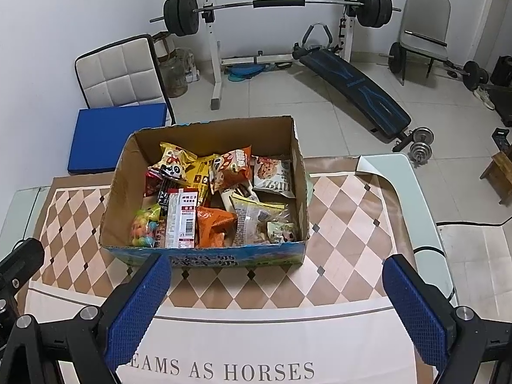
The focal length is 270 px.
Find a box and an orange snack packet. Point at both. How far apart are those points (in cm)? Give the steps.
Box: pixel (269, 136), depth ~ 52.7 cm
Orange snack packet: pixel (213, 222), depth ~ 43.3 cm
Gap across the image ~ 18.0 cm
Depth gap = 52.7 - 43.3 = 9.4 cm
Straight-line distance = sqrt(gap across the image**2 + depth gap**2) = sqrt(18.0**2 + 9.4**2) = 20.3 cm
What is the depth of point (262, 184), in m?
0.488
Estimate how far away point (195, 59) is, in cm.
202.0
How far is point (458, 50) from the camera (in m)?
1.944
